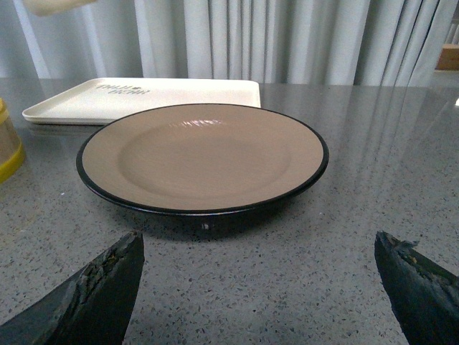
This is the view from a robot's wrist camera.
For alignment with the plate seen at (187,159), is a left correction of the hand required? -> yes
how much further does the gripper need to advance to be level with the plate seen at (187,159)
Answer in meters. Leave out the unit. -> 0.198
